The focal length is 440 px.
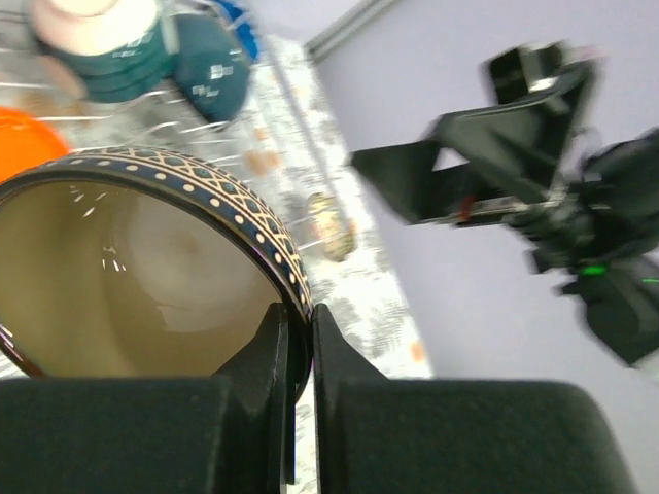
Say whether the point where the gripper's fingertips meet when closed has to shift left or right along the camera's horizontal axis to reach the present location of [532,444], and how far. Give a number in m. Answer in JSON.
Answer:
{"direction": "right", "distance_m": 0.023}

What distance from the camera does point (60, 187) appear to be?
0.136 metres

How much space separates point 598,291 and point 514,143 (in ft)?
0.511

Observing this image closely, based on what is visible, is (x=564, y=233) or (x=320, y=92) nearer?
(x=564, y=233)

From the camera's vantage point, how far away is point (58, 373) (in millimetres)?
153

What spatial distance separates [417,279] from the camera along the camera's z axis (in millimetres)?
838

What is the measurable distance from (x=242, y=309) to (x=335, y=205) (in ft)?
1.609

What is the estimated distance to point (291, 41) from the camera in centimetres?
77.7

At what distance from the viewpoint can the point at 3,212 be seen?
12.4cm

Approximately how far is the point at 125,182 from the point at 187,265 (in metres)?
0.061

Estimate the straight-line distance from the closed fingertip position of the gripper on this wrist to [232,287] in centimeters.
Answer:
3.0

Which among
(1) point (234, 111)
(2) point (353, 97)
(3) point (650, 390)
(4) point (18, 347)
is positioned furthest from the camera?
(2) point (353, 97)

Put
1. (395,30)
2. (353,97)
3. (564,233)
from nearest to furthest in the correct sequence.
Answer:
(564,233), (395,30), (353,97)

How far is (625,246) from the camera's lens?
0.333 m

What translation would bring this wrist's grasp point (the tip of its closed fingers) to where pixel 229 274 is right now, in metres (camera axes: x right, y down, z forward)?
(-0.028, -0.010, 0.011)

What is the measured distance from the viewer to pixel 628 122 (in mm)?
629

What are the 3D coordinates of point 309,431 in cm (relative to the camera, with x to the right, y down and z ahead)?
(-2.3, 21.2, 50.4)

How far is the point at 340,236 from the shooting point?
0.636 metres

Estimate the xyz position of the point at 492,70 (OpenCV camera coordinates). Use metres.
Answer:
(0.132, -0.143, 0.364)

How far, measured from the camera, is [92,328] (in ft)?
0.520

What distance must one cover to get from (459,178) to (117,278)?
260 millimetres

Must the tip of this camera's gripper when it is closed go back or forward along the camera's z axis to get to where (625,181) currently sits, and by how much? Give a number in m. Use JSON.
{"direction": "forward", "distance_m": 0.169}

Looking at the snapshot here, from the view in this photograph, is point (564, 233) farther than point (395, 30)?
No

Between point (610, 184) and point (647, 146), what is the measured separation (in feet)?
0.107

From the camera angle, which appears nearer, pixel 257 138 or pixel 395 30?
pixel 257 138

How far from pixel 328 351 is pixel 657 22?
0.726 metres

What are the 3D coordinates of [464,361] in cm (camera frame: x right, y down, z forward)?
(24.7, 21.0, 81.7)
